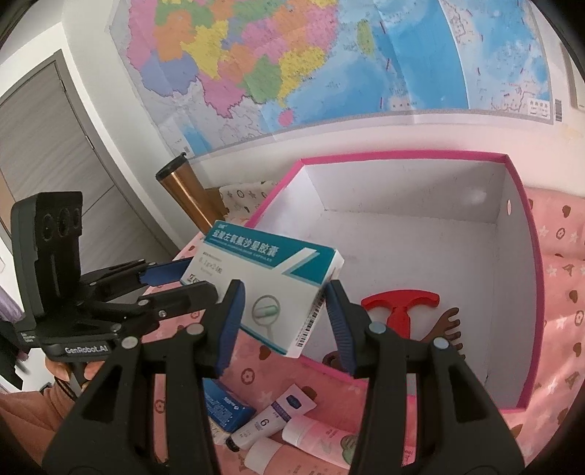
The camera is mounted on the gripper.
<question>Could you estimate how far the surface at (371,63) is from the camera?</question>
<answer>Looks like 20.0 cm.</answer>
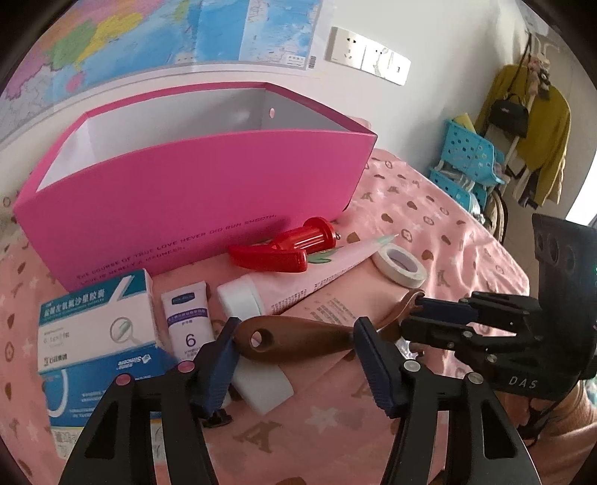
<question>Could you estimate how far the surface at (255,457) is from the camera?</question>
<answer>Looks like 9.5 cm.</answer>
